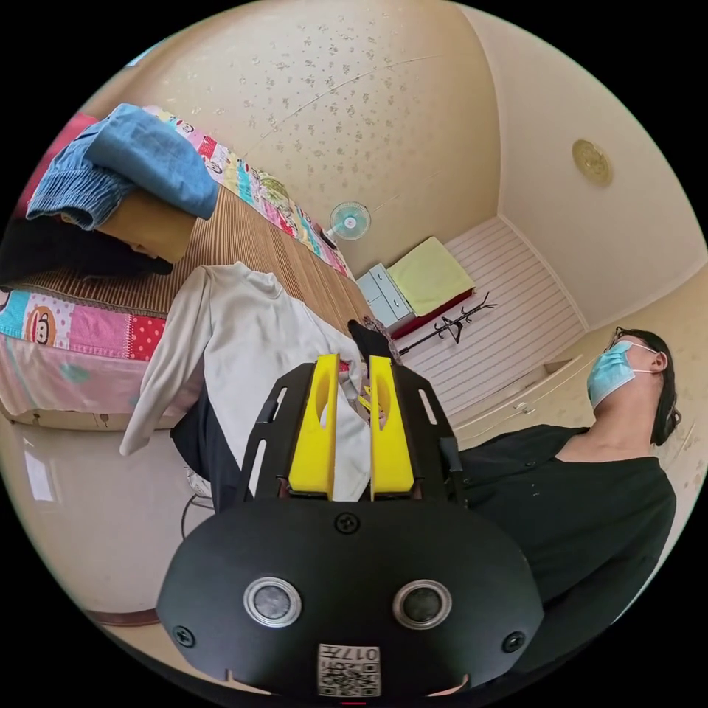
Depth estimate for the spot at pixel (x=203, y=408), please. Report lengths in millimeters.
347 mm
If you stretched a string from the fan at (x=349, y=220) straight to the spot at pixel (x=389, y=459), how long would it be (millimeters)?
2175 mm
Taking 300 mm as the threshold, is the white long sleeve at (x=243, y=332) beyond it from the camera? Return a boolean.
True
